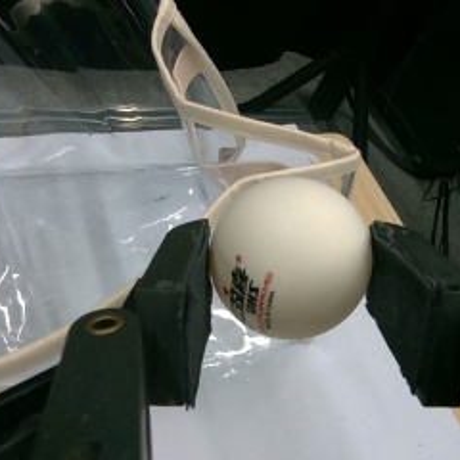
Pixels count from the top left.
The width of the ping-pong ball is 3.5 cm.
